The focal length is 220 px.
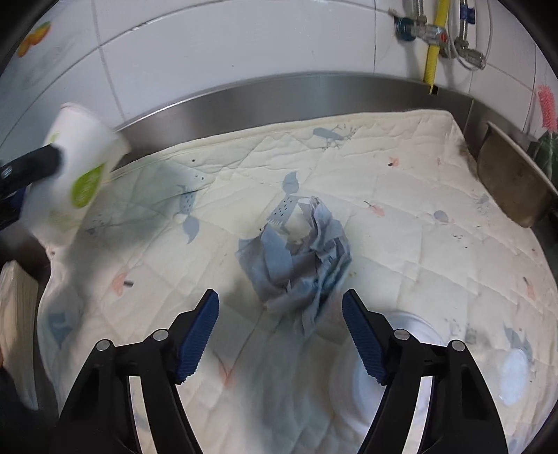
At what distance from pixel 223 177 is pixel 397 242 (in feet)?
0.646

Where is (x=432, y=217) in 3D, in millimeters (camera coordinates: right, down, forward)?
(171, -22, 191)

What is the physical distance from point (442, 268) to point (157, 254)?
277 mm

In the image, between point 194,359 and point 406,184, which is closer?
point 194,359

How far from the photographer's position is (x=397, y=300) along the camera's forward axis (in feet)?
0.475

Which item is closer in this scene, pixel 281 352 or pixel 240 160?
pixel 281 352

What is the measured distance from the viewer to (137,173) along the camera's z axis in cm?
18.2

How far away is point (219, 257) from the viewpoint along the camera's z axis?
0.605 ft

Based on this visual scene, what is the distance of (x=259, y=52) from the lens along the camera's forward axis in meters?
0.168

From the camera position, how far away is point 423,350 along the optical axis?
2.38 inches

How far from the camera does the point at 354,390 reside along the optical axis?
9.7 cm

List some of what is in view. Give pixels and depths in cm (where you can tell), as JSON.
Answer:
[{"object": "counter", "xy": [314, 87], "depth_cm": 19.7}, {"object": "big cream quilted cloth", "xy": [401, 175], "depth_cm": 23.8}, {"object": "metal bowl", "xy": [513, 185]}, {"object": "white plastic lid", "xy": [361, 395], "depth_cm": 9.4}]

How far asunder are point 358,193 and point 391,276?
10.0cm

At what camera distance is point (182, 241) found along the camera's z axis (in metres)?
0.199

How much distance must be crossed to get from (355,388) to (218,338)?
0.100m

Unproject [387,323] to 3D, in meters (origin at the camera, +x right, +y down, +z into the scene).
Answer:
(0.049, 0.038, 0.081)

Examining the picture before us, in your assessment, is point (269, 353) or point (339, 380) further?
point (269, 353)

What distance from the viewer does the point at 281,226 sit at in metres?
0.199
